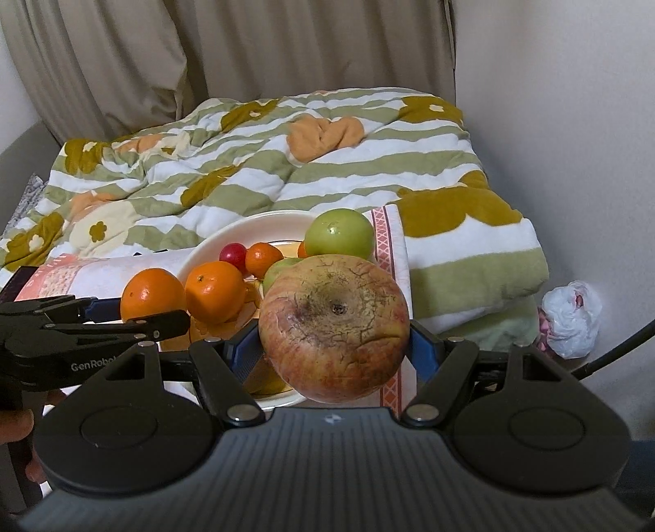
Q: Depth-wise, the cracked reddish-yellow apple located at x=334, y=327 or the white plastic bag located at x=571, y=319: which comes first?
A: Should be the cracked reddish-yellow apple.
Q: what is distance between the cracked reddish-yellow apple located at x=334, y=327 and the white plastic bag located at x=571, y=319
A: 591 millimeters
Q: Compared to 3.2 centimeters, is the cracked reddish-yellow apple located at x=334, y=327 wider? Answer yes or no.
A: yes
